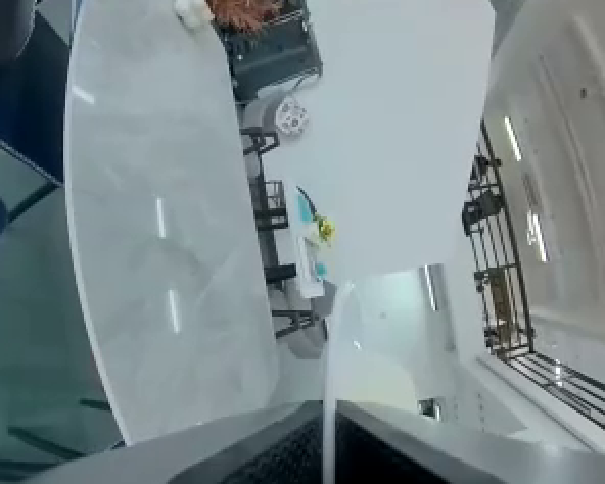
the surface at x=530, y=180 behind the surface at x=260, y=15 (depth)	5.6 m.
the surface at x=495, y=5 z distance from camera	4.7 m.
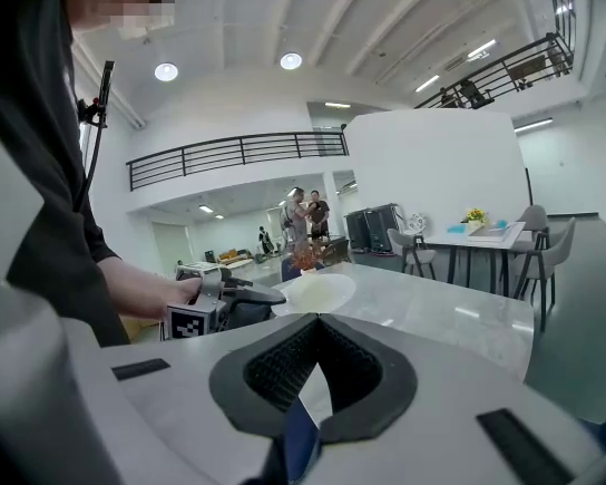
the surface at x=355, y=202 behind the surface at x=435, y=183 (depth)	3.9 m.
the surface at x=381, y=79 z distance from camera	4.4 m.
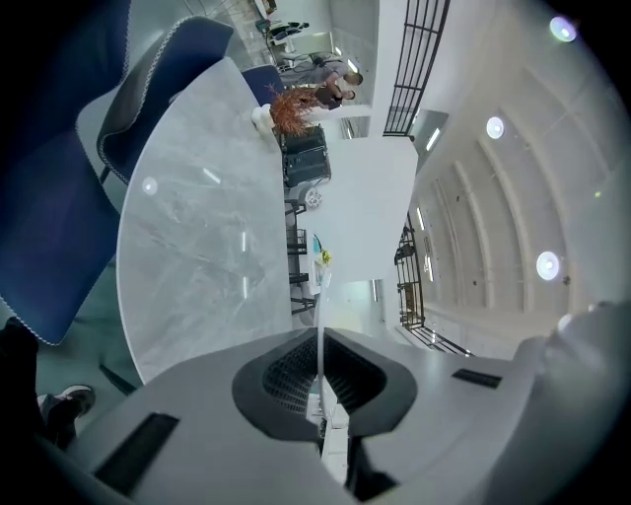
the surface at x=440, y=208 behind the surface at x=386, y=245 (depth)	2.2 m.
the surface at x=402, y=297 z distance from camera	4.6 m.
